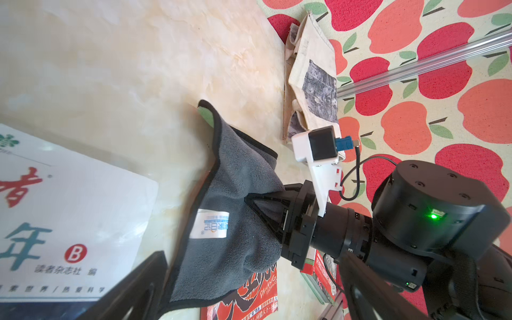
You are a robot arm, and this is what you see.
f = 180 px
The TCP, moving up or down in the tool frame to center on the red book at (249,300), needs to go 0.210 metres down.
Relative to the gripper, the cloth at (230,194) is on the left.
The approach-axis offset between the TCP and the red book at (249,300) is 0.084 metres.
The z-distance from the camera to the cloth at (230,194) is 0.235 metres.
